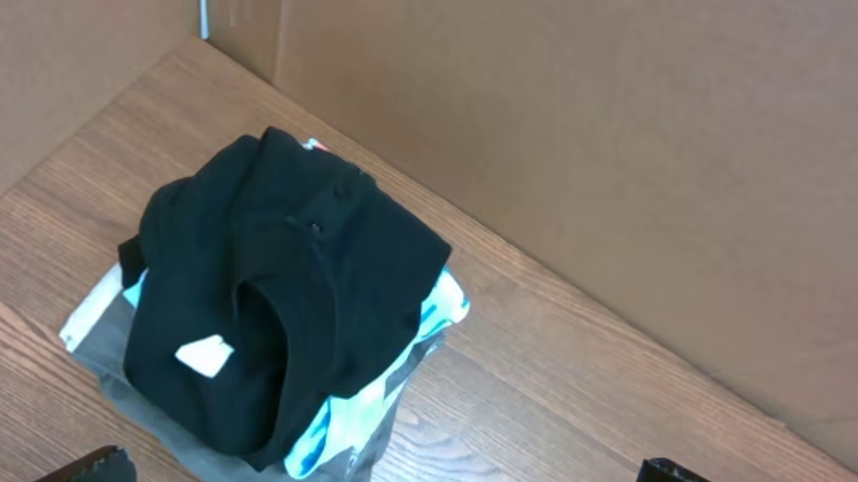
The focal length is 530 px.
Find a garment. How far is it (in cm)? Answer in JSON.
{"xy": [294, 263], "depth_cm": 34.5}
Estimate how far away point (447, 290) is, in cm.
47.0
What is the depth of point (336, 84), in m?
0.59
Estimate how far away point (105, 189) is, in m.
0.54
